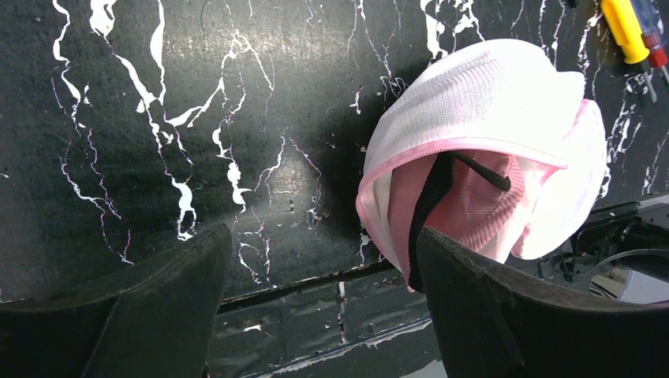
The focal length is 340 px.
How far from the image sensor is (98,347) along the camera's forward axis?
64 millimetres

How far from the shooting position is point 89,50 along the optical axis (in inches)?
7.13

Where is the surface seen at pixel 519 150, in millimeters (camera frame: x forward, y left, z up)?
(162, -91, 20)

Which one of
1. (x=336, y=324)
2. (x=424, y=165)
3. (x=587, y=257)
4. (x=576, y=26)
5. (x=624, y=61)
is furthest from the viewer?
(x=587, y=257)

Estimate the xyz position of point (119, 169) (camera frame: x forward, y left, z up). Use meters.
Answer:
(0.199, 0.123, 0.013)

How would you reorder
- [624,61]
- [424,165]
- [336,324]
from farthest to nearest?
[624,61] > [336,324] > [424,165]

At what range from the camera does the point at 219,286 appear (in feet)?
0.441

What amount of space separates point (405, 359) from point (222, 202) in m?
0.236

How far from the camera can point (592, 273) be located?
0.415m

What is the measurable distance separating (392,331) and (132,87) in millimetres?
283

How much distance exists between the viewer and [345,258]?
275mm

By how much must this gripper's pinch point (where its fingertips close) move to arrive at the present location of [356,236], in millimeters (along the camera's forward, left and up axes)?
(126, -25, -18)

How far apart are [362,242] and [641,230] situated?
1.226ft

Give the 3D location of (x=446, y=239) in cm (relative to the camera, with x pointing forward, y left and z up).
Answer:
(12.4, -4.3, -1.7)

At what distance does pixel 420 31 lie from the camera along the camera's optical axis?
10.11 inches

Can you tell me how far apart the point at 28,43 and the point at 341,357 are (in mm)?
301

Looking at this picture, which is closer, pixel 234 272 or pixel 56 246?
pixel 56 246

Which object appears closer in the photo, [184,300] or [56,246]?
[184,300]

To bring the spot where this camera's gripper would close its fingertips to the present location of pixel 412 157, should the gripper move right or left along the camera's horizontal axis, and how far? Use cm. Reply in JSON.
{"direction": "right", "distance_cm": 4.4}

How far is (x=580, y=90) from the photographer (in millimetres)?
188

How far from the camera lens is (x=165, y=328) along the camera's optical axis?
0.295ft

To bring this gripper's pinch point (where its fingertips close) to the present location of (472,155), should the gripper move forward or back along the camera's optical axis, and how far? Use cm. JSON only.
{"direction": "forward", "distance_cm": 1.9}

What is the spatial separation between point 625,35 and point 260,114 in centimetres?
37.2

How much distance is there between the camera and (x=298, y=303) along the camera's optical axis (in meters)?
0.271

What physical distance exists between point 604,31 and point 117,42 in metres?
0.429

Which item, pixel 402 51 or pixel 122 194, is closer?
pixel 122 194

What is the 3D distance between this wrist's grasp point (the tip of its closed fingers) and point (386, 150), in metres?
0.064
